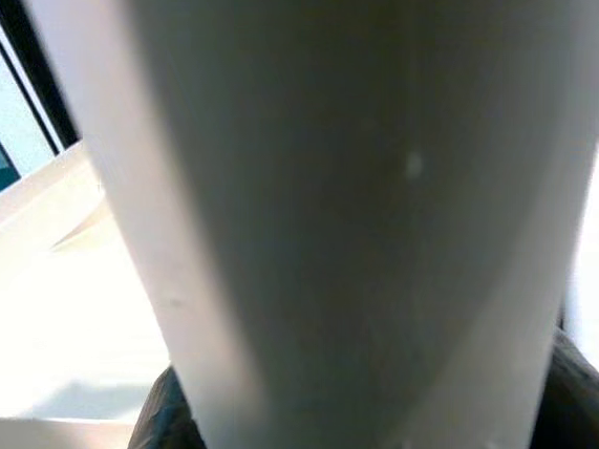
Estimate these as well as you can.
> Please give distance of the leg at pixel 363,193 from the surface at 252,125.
Roughly 0.5 inches.
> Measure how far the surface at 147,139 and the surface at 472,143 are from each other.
Just about 1.3 inches.
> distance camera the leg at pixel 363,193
Estimated at 1.6 inches.
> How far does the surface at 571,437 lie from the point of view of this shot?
Estimated at 2.4 inches.
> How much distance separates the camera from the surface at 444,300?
1.9 inches, roughly.
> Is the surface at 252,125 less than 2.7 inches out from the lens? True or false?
true
